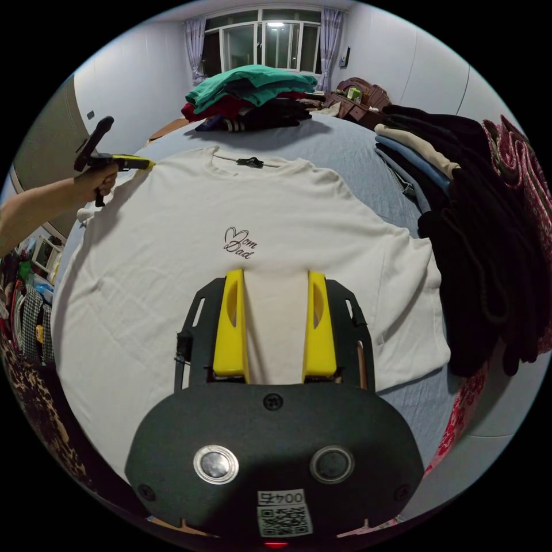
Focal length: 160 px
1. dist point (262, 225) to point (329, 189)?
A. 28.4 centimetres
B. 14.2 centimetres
B. 14.2 centimetres
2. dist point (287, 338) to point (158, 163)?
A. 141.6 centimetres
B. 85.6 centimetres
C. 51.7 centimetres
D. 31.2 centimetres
C. 51.7 centimetres
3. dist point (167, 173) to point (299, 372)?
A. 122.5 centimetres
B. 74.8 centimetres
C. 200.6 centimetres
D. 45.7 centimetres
D. 45.7 centimetres
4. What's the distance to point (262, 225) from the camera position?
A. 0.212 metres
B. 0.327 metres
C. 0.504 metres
A. 0.212 metres
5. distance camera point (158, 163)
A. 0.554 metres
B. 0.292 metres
B. 0.292 metres
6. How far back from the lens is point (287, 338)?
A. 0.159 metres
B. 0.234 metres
A. 0.159 metres
